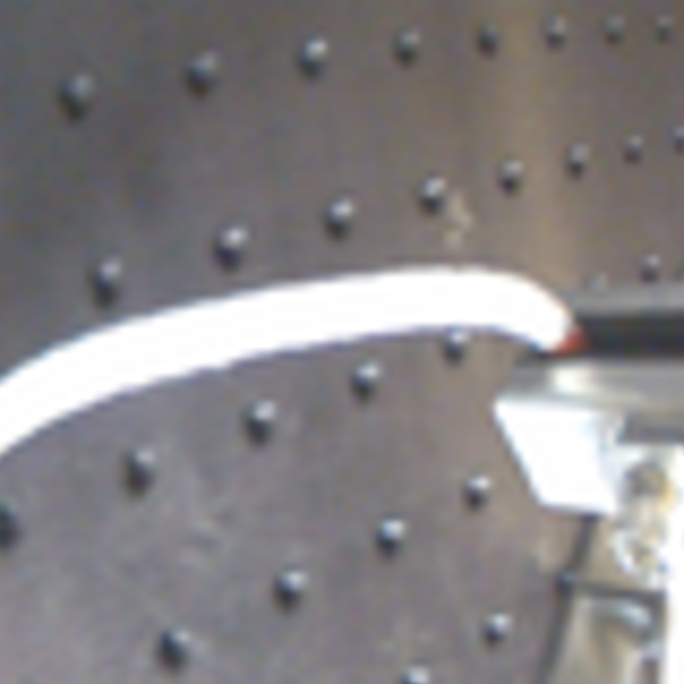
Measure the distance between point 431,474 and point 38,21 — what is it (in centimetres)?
10.4

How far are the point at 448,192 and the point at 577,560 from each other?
0.249 ft

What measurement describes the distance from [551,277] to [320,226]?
6.6 cm

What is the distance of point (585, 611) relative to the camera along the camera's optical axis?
0.211 metres

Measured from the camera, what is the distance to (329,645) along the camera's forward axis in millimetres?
171

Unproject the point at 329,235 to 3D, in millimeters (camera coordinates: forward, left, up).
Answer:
(177, 3, 16)

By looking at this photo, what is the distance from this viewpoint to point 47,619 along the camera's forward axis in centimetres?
14.0

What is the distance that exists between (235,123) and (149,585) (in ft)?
0.214

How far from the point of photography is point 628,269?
23.0 centimetres

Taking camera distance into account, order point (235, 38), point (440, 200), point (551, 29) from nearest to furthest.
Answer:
point (235, 38)
point (440, 200)
point (551, 29)

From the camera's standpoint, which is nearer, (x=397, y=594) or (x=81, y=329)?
(x=81, y=329)

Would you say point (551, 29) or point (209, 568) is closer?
point (209, 568)

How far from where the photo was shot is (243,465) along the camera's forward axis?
0.163 metres

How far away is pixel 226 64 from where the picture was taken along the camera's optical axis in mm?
165

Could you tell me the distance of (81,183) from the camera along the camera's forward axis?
0.148 meters

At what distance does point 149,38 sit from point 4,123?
3.0cm

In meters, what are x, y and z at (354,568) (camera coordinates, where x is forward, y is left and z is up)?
(0.176, -0.003, -0.034)

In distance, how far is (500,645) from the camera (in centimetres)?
19.8

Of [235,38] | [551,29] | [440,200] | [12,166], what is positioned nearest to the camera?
[12,166]

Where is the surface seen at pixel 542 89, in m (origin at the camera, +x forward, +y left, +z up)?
(0.214, -0.049, 0.047)

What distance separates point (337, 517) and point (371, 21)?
78 mm

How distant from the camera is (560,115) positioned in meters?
0.217
